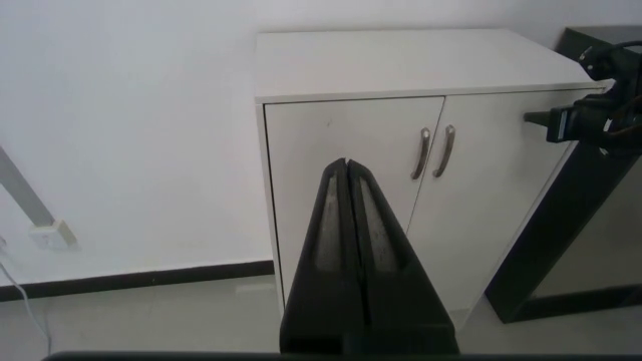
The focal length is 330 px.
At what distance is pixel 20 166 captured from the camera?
2.353 feet

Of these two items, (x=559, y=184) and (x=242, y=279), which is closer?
(x=559, y=184)

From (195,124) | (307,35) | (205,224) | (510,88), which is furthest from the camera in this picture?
(205,224)

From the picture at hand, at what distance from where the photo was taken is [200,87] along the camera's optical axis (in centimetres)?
65.9

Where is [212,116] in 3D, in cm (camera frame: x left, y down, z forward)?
(22.8, -14.6, 69.9)

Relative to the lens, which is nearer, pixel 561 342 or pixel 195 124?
pixel 195 124

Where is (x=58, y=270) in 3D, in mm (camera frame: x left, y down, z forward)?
(748, 244, 939)

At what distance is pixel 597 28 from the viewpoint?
27.09 inches

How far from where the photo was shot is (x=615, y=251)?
80.4 cm

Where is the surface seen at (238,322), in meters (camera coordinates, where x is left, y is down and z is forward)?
(0.239, 0.404, 0.967)

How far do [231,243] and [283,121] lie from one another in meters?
0.645

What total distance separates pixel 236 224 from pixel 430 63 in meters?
0.651

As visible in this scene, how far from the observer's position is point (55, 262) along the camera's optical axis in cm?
91.7

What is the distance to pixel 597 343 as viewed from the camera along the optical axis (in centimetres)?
99.1

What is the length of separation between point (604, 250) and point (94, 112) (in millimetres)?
1187

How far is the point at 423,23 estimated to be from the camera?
645 mm

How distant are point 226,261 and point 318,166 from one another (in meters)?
0.667

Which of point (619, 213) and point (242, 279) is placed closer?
point (619, 213)

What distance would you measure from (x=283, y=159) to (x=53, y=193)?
26.13 inches

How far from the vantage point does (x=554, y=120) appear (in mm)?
420

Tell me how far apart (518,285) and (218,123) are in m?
0.872

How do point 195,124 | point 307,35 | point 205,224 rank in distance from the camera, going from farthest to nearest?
point 205,224, point 195,124, point 307,35

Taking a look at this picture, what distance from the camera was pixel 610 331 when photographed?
3.313 ft
